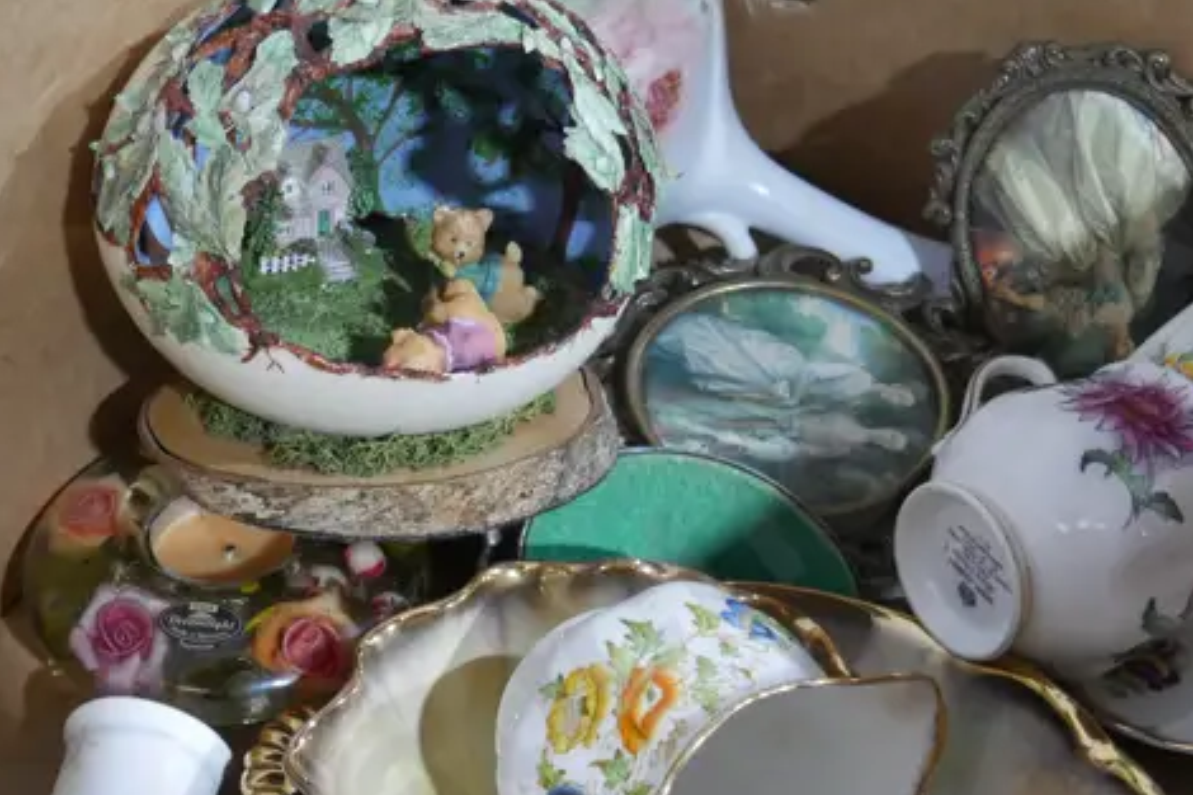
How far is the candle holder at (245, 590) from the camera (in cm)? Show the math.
Edge pixels: (43, 506), (412, 605)
True size ≈ 10.5 cm
Apparent size = √((412 - 43)² + (605 - 506)²) = 382 px
Focal length ≈ 2100 px
Depth = focal length · true size / apparent size = 2100 · 10.5 / 382 = 57.7 cm
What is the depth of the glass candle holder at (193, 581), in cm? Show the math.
Edge pixels: (50, 496), (425, 597)
True size ≈ 10.6 cm
Apparent size = √((425 - 50)² + (597 - 496)²) = 388 px
Depth = focal length · true size / apparent size = 2100 · 10.6 / 388 = 57.4 cm
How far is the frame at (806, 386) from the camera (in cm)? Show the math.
Edge pixels: (638, 326), (928, 462)
True size ≈ 9.3 cm
Apparent size = √((928 - 638)² + (462 - 326)²) = 320 px
Depth = focal length · true size / apparent size = 2100 · 9.3 / 320 = 61.0 cm
